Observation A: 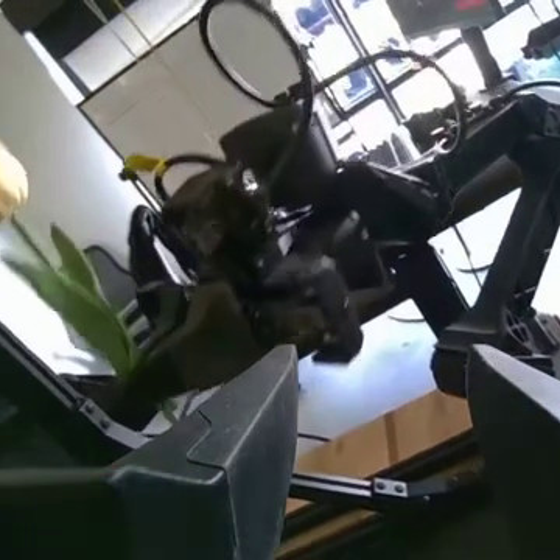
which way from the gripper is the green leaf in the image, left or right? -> left
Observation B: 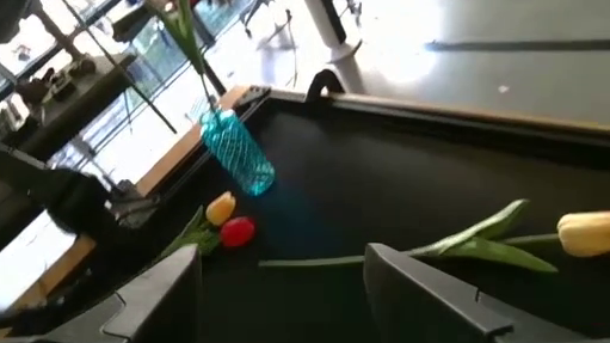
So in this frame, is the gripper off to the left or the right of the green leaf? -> left
